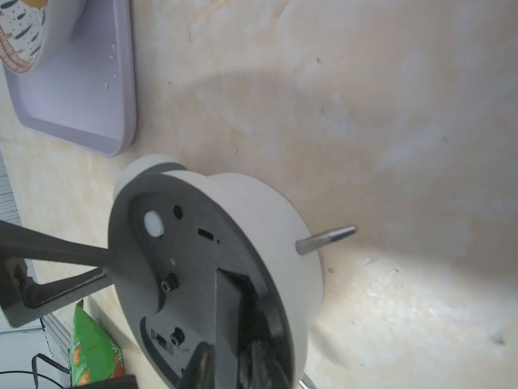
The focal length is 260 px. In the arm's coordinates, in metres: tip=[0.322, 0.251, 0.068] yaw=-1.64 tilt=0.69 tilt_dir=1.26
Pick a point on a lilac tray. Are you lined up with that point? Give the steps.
Lilac tray: at (73, 100)
Where the gripper would land, going straight down: (234, 345)
Offset right in the image ~ -0.237 m
Offset up in the image ~ 0.087 m
Image right, in the arm's axes = (cos(yaw), sin(yaw)) = (cos(-1.64), sin(-1.64)) = (-0.069, -0.998)
Image up, in the arm's axes = (-sin(yaw), cos(yaw)) = (0.998, -0.069)
Move = offset right * image right + offset up * image up = -0.237 * (-0.069, -0.998) + 0.087 * (0.998, -0.069) = (0.103, 0.231) m
Target = tip + move = (0.322, 0.251) + (0.103, 0.231) = (0.425, 0.482) m
Distance to move = sqrt(0.103**2 + 0.231**2) = 0.253 m
Lined up (within 0.02 m)? 0.253 >= 0.02, so no
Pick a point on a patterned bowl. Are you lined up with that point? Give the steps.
Patterned bowl: at (27, 31)
Where the gripper would land, going straight down: (234, 345)
Offset right in the image ~ -0.249 m
Offset up in the image ~ 0.138 m
Image right, in the arm's axes = (cos(yaw), sin(yaw)) = (cos(-1.64), sin(-1.64)) = (-0.069, -0.998)
Image up, in the arm's axes = (-sin(yaw), cos(yaw)) = (0.998, -0.069)
Move = offset right * image right + offset up * image up = -0.249 * (-0.069, -0.998) + 0.138 * (0.998, -0.069) = (0.155, 0.239) m
Target = tip + move = (0.322, 0.251) + (0.155, 0.239) = (0.477, 0.490) m
Distance to move = sqrt(0.155**2 + 0.239**2) = 0.285 m
Lined up (within 0.02 m)? 0.285 >= 0.02, so no
